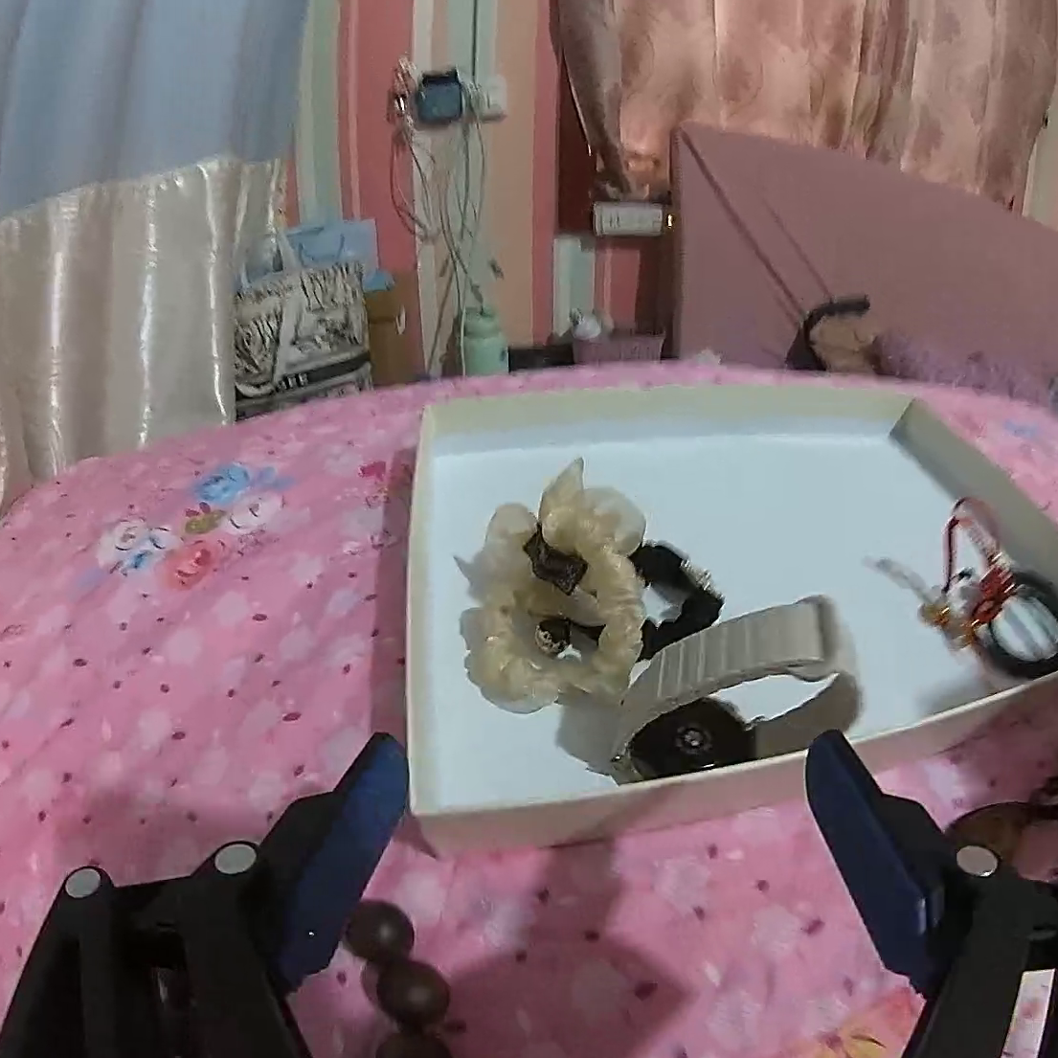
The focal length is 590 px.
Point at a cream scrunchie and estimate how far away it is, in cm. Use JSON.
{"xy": [601, 527], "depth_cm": 20.5}
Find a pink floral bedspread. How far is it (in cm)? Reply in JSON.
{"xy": [165, 652], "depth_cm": 20.0}
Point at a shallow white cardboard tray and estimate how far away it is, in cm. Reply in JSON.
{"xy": [782, 487], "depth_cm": 31.8}
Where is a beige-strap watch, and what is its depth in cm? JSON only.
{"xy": [670, 730], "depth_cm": 17.9}
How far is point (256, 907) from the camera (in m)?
0.06
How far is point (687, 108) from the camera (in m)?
0.93
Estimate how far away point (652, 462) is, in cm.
32.8
